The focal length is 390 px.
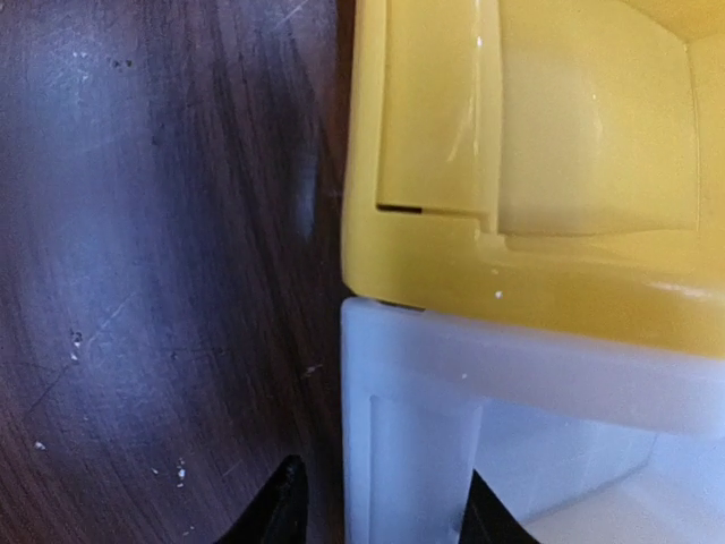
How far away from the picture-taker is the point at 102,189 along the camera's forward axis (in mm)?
78

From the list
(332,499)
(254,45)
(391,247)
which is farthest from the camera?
(332,499)

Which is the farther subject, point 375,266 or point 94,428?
point 94,428

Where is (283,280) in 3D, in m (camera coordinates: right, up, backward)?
(-0.021, -0.003, -0.093)

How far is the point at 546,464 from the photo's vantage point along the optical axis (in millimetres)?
128

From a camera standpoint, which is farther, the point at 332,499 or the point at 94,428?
the point at 332,499

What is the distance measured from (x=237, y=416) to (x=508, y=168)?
10.3cm

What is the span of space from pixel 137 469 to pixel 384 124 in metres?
0.114

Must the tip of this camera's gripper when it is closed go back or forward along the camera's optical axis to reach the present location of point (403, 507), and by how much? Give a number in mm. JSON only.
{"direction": "back", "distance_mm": 22}

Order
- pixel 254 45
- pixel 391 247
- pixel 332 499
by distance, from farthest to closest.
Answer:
pixel 332 499 → pixel 254 45 → pixel 391 247

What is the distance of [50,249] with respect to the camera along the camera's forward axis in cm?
7.6

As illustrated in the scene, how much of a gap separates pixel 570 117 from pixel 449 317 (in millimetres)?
92

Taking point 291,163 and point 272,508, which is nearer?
point 272,508

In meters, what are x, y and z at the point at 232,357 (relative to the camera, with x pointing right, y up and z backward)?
(-0.035, -0.023, -0.093)

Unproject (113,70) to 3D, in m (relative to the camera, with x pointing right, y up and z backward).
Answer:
(-0.065, 0.050, -0.074)

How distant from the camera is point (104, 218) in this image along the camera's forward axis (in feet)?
0.260

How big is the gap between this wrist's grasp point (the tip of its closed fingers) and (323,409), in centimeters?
2.3

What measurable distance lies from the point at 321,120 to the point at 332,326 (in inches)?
2.06

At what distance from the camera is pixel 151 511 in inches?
3.64

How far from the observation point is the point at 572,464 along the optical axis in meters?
0.133

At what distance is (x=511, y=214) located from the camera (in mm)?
105

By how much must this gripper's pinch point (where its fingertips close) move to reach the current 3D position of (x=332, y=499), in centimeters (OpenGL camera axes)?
(-1.3, -1.8, -1.5)

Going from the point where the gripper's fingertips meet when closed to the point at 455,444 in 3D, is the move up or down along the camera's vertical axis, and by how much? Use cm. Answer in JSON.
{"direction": "up", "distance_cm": 2.3}

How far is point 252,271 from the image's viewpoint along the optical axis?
91 millimetres

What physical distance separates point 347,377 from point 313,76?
0.234 feet

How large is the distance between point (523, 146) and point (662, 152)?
7.7cm

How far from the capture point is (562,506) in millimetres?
138
